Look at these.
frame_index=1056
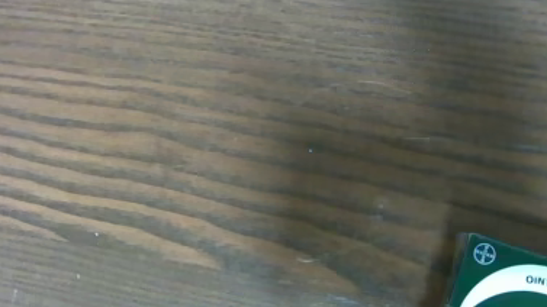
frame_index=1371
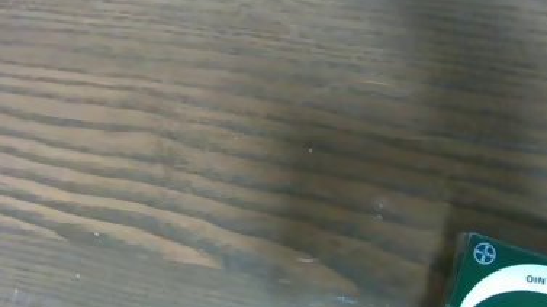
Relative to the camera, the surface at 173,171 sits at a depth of 22.4 cm.
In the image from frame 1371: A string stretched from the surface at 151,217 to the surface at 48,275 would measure 5.4 cm.
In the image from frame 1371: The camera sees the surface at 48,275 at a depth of 22.5 cm.
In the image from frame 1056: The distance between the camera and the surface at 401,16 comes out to 21.7 cm.
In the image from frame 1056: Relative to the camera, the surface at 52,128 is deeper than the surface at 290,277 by 4.7 cm.
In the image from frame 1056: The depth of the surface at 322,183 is 20.5 cm.
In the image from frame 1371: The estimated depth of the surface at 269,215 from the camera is 20.7 cm.
